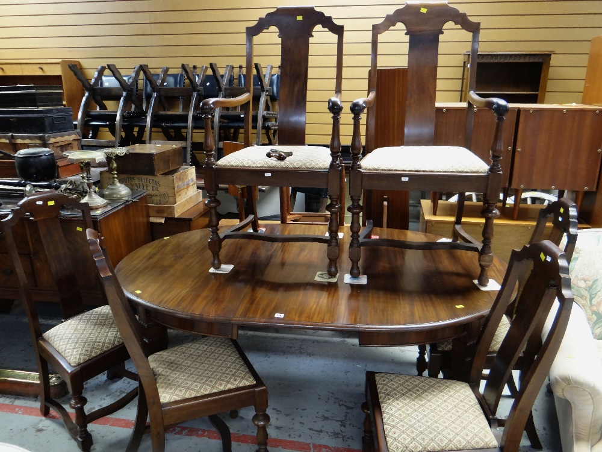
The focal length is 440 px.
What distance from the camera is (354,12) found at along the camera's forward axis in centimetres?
459

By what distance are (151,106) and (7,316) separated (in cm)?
252

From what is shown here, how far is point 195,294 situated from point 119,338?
440 mm

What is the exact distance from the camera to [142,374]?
1.25 m

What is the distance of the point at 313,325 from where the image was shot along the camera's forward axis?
1.37 m

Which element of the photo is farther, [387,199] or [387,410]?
[387,199]

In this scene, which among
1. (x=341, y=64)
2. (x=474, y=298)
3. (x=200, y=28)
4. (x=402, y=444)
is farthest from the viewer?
(x=200, y=28)

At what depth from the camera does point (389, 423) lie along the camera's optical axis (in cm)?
123

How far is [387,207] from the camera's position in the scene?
282 centimetres

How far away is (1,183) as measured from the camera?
101 inches

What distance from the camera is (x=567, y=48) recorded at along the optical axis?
14.1 feet

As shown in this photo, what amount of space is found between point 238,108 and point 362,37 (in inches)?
61.4

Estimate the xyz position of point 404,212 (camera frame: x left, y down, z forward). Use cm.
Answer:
(-68, -9, 288)

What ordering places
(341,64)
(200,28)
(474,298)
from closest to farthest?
(474,298), (341,64), (200,28)

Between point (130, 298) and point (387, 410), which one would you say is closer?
point (387, 410)

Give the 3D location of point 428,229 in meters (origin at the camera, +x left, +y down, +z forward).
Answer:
(-0.83, 0.03, 2.84)

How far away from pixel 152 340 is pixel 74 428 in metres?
0.43

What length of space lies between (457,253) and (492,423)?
0.86m

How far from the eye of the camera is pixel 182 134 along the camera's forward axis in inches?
205

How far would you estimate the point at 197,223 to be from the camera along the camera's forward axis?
121 inches

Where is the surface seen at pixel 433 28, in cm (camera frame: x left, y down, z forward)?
(-65, -97, 213)

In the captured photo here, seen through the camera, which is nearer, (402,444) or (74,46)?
(402,444)

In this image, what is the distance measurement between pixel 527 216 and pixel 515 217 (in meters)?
0.11
